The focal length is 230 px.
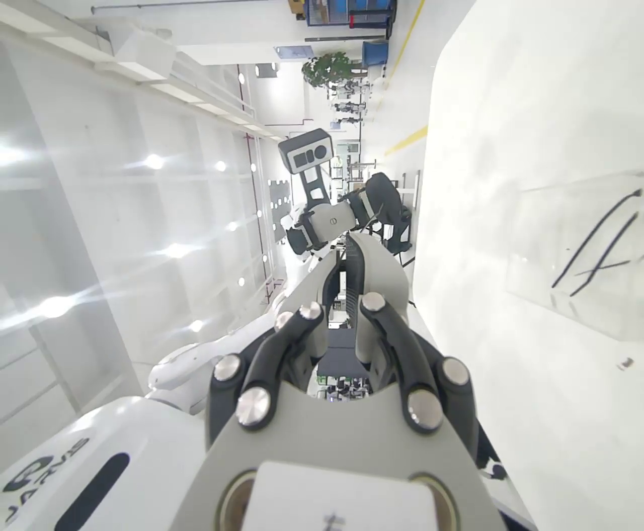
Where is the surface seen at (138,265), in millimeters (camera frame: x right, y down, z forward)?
(-3338, 290, 3675)

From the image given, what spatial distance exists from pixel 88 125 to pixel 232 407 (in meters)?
5.22

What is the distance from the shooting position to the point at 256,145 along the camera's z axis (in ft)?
21.40

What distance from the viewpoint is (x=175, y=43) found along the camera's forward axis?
406.5cm

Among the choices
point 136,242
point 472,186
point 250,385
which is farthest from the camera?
point 136,242

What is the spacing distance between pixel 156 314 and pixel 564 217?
5.12m

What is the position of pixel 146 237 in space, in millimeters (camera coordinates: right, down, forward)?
(-3334, -180, 3830)

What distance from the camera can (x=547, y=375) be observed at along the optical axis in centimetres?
20.3

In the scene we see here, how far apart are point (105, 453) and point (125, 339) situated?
4.52m

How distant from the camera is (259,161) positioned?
257.87 inches

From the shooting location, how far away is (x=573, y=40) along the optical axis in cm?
18.5

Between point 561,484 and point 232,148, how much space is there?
22.756ft

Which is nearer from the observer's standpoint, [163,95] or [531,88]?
[531,88]

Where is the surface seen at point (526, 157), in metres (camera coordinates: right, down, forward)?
(0.193, -0.095, 0.234)

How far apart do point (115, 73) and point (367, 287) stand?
578.0 centimetres

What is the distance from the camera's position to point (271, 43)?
4.30 m

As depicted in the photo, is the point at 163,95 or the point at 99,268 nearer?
the point at 99,268

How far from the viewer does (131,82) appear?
12.332ft

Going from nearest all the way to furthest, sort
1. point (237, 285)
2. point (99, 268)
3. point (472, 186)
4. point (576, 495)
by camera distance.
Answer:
point (576, 495) → point (472, 186) → point (99, 268) → point (237, 285)

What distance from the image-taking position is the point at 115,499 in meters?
0.26

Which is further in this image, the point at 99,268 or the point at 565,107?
the point at 99,268

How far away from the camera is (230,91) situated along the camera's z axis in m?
5.50

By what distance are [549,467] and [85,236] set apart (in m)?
4.86
